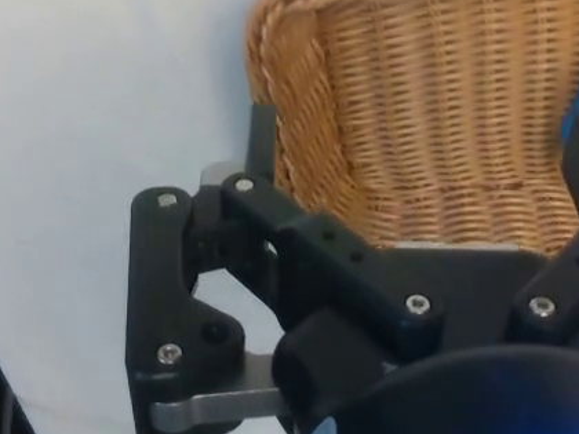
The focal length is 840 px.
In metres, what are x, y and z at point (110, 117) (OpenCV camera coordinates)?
(-0.104, -0.058, 0.497)

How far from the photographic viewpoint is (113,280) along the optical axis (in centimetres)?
57.6

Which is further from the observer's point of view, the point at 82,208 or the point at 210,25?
the point at 82,208

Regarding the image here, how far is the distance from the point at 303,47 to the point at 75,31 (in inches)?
5.14

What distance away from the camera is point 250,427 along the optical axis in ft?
2.17

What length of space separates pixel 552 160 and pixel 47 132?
0.29 m

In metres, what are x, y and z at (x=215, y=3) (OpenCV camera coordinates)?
(-0.039, -0.112, 0.447)

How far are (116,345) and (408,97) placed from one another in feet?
0.97

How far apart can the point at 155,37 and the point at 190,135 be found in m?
0.06

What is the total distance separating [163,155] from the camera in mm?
509

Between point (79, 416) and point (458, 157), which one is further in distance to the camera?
point (79, 416)

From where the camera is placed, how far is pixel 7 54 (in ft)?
1.57

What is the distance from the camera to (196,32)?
0.46 meters

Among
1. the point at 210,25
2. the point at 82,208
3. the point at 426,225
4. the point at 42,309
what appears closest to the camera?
the point at 210,25

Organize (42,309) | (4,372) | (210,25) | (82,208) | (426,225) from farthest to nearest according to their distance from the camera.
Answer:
(4,372) > (42,309) > (82,208) > (426,225) > (210,25)

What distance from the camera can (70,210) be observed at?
54.2 centimetres

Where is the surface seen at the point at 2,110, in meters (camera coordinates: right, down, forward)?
(-0.167, -0.062, 0.501)

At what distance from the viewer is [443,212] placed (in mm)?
492

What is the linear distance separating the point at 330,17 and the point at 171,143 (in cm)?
13.1

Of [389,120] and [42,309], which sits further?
[42,309]

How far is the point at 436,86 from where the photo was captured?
0.45 meters

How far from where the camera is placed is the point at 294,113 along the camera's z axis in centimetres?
42.5

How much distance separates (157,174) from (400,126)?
0.505ft
